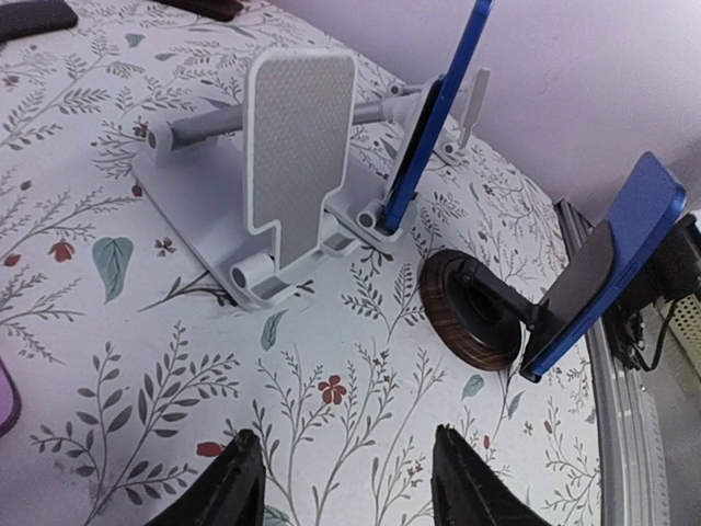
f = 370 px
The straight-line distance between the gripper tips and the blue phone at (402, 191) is 13.8 centimeters.
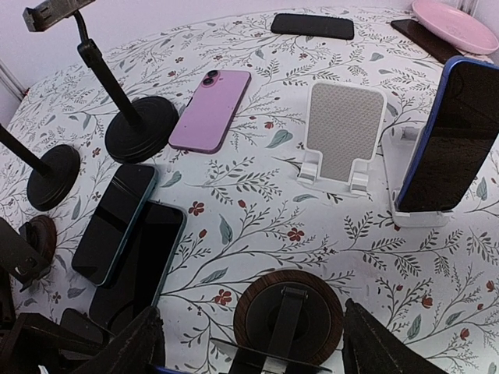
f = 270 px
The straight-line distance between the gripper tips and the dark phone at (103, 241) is 22.6 centimeters.
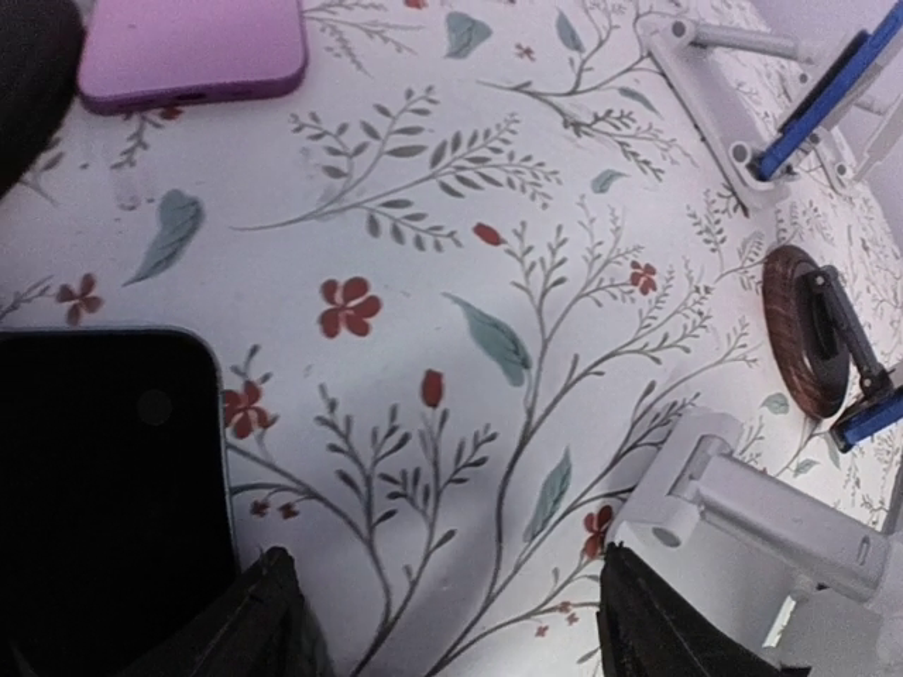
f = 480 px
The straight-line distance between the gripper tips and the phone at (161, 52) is 15.7 centimeters.
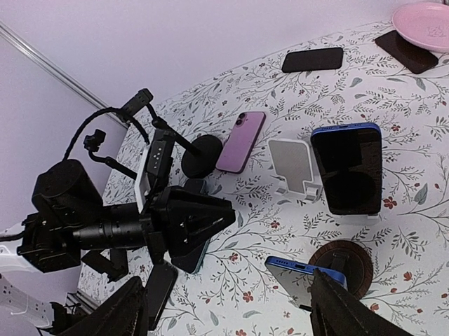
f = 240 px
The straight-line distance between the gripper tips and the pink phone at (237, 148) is 40.4 centimeters.
